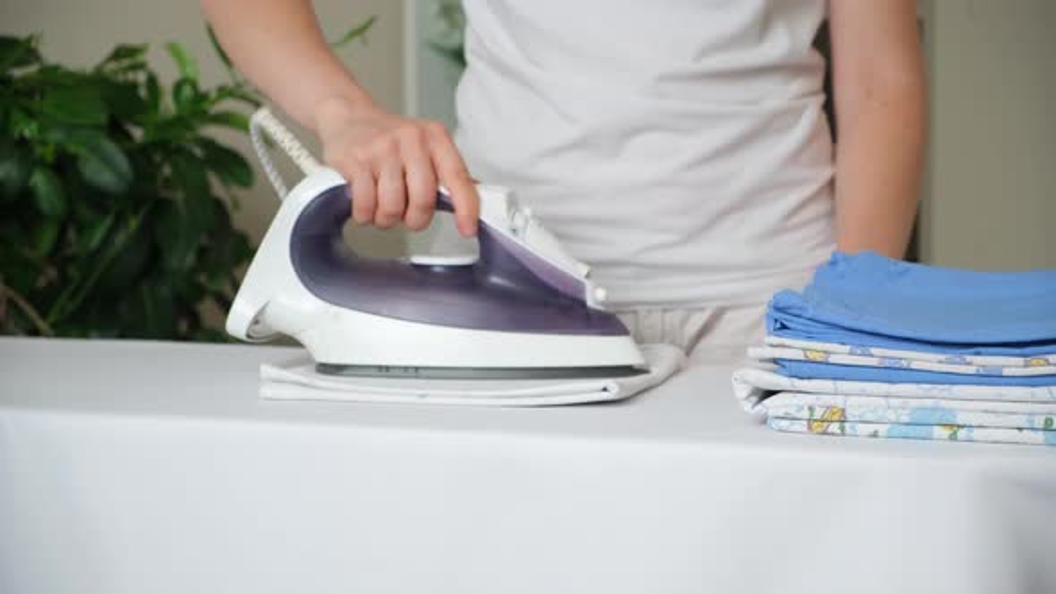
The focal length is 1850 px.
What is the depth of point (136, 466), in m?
1.102
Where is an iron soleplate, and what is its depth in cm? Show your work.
Location: (480, 371)
Edge pixels: (315, 367), (645, 371)
Apparent size = √((645 − 315)² + (371 − 367)²) = 330 px
Physical size ≈ 22.1 cm
Distance from the camera = focal length × physical size / apparent size = 1850 × 22.1 / 330 = 123.9 cm
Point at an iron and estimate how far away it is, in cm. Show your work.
Location: (425, 294)
Edge pixels: (256, 254), (639, 351)
Apparent size = √((639 − 256)² + (351 − 254)²) = 395 px
Physical size ≈ 26.8 cm
Distance from the camera = focal length × physical size / apparent size = 1850 × 26.8 / 395 = 125.5 cm
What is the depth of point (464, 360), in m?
1.231
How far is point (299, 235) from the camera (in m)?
1.268
